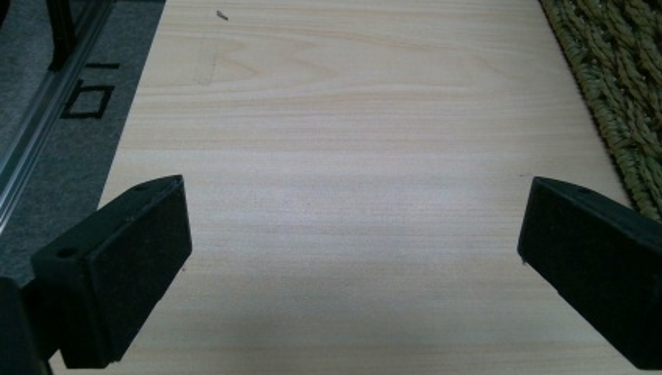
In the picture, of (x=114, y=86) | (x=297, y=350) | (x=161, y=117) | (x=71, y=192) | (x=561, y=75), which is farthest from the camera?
(x=114, y=86)

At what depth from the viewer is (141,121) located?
0.165 meters

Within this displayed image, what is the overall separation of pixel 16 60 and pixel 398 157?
1.361m

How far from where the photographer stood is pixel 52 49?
1.047m

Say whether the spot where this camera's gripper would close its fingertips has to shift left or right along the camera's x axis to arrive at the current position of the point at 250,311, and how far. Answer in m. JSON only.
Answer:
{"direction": "left", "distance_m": 0.040}

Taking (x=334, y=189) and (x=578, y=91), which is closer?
(x=334, y=189)

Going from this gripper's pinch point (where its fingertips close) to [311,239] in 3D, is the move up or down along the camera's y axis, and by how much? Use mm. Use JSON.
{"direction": "down", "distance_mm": 20}

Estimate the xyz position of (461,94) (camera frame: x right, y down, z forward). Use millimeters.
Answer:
(70, -50, 181)

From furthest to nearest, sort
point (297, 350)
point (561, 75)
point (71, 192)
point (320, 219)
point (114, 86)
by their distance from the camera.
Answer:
point (114, 86) → point (71, 192) → point (561, 75) → point (320, 219) → point (297, 350)

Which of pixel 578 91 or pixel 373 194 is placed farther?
pixel 578 91

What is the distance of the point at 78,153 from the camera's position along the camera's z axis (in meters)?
0.883

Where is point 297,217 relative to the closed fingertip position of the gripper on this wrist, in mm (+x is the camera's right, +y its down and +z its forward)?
(-24, 11, 34)

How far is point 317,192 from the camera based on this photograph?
15.2cm

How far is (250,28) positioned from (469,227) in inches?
6.38

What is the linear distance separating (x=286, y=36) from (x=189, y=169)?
0.320ft

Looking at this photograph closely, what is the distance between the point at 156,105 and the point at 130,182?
0.143 feet

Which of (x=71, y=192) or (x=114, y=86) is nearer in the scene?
(x=71, y=192)

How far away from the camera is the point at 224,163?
0.156 m

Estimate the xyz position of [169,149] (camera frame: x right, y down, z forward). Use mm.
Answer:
(-76, -18, 159)

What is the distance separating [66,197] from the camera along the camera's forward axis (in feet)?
2.709

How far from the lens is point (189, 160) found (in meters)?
0.156

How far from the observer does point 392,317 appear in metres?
0.129

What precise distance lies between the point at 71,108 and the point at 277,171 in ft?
3.568

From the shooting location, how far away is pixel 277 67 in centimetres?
18.5

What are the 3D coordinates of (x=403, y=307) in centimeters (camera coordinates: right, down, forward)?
(2.8, 4.6, 13.1)

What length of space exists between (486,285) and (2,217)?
3.461 ft

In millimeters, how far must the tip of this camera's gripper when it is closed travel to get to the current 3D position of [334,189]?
42
